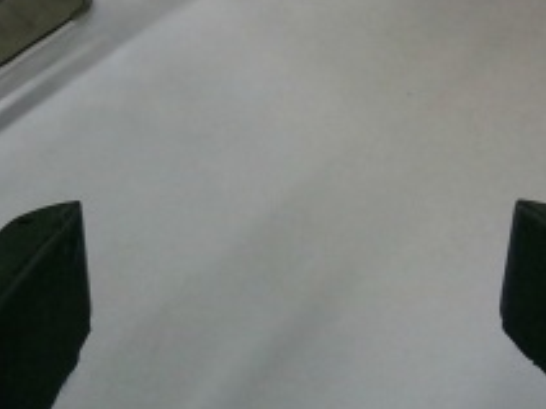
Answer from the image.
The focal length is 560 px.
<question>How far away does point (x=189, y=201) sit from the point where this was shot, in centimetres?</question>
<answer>20.1 centimetres.</answer>
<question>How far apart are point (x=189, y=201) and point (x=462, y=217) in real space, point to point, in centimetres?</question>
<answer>9.9 centimetres.</answer>
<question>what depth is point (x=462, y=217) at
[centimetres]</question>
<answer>20.5 centimetres.</answer>
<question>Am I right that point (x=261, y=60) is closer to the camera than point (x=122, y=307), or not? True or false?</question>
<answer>False.</answer>
